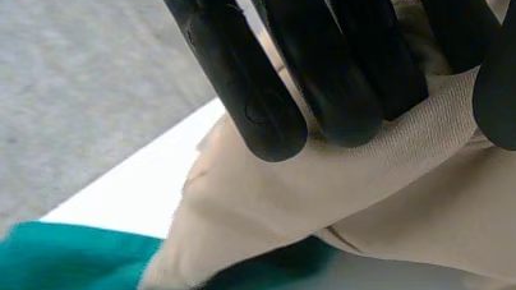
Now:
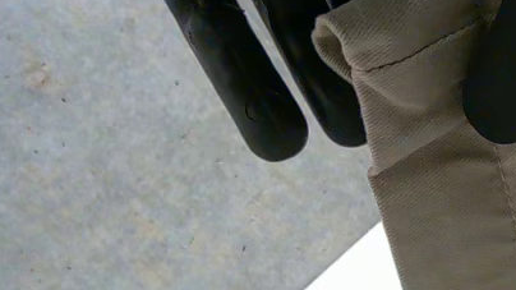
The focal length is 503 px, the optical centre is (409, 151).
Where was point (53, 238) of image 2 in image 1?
out of view
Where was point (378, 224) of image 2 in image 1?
[171, 128]
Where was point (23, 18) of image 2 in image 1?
out of view
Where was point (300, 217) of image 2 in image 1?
[82, 113]
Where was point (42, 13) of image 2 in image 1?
out of view
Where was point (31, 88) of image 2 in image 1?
out of view
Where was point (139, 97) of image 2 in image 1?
out of view
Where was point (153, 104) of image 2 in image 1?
out of view
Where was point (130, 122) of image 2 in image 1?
out of view
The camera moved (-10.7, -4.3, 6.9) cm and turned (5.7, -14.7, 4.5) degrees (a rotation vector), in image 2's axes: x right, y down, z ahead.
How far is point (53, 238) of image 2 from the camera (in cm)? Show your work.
Same point in image 1: out of view, so can't triangulate
Estimated depth ~ 58.1 cm
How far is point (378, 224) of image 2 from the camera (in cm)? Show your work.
Same point in image 1: (171, 128)
Lens distortion: small
With the camera's turn undone = (171, 128) rotated by (-5.7, 14.7, -4.5) degrees = (315, 191)
Parallax in x = 315 - 378 = -63 px
Pixels from centre = 315 - 409 = -94 px
Depth = (focal length * move right - pixels from centre * move ahead) / parallax = (503 * (-10.7) - (-94) * 6.9) / (-63) = (-5382.1 - (-648.6)) / (-63) = -4733.5 / (-63) = 75.1 cm
